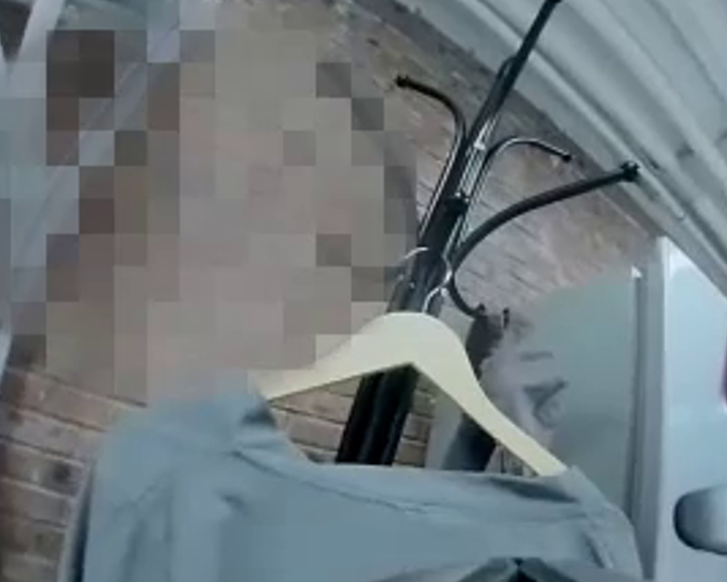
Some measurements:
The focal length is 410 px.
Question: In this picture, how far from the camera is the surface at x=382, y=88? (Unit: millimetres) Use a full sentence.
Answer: The surface at x=382, y=88 appears at a camera distance of 1166 mm.

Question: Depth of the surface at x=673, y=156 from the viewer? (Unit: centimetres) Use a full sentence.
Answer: The surface at x=673, y=156 lies at roughly 135.8 cm from the camera.

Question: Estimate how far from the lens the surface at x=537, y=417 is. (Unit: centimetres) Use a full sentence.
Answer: The distance from the camera to the surface at x=537, y=417 is 40.7 cm.

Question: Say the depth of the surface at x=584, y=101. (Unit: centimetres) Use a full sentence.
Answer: The surface at x=584, y=101 lies at roughly 130.7 cm from the camera.

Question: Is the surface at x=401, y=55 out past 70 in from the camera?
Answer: Nope

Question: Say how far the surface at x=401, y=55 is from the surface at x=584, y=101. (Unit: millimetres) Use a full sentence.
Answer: distance from the surface at x=401, y=55 to the surface at x=584, y=101 is roughly 668 mm

